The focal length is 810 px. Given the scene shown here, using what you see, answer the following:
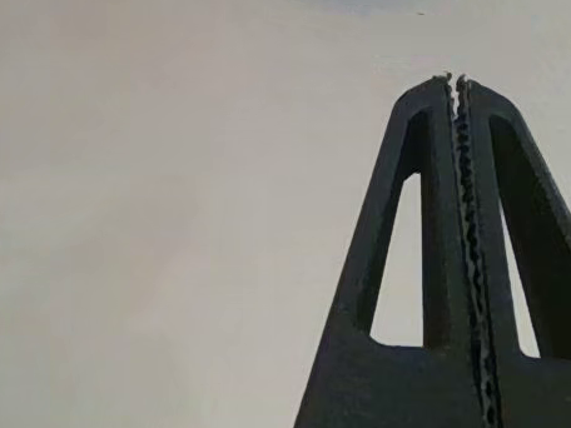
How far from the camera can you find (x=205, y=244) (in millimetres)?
272

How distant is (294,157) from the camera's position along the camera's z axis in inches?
9.06

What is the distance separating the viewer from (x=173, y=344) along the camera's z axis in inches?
12.39

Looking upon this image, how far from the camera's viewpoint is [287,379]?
295 millimetres

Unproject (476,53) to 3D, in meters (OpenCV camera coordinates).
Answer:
(0.044, -0.038, 0.182)

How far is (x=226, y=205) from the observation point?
0.258 meters

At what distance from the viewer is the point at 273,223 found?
249 millimetres

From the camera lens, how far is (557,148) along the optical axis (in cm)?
18.7

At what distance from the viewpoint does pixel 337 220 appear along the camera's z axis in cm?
23.6

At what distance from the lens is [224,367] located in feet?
1.002

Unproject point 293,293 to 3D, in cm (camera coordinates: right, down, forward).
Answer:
(0.3, 2.5, 26.2)
